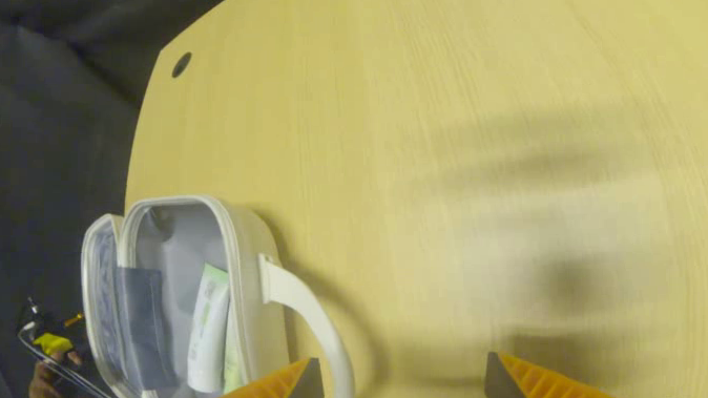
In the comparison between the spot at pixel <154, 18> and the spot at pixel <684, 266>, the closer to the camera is the spot at pixel <684, 266>.
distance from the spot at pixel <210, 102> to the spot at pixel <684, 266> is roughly 0.51 m
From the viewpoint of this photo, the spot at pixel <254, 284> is 0.22 m away.
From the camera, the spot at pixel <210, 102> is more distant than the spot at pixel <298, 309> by 0.19 m.
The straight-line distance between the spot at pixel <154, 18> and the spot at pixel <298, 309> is 0.84 m.
